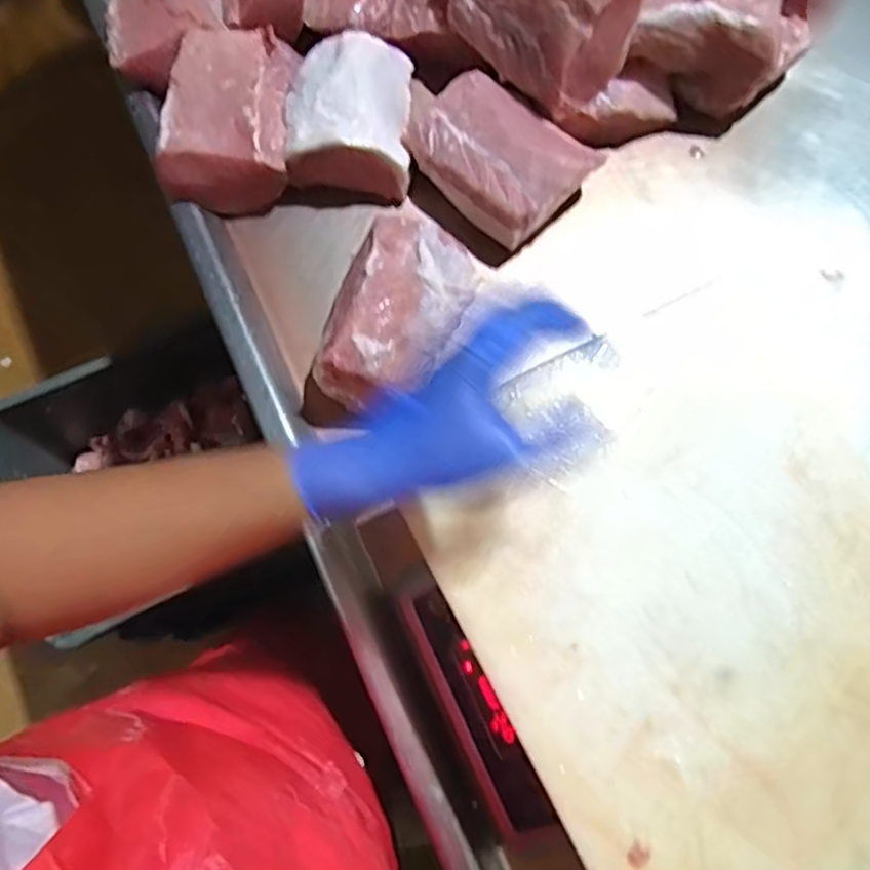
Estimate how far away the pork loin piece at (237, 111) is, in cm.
65.0
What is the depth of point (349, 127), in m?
0.626
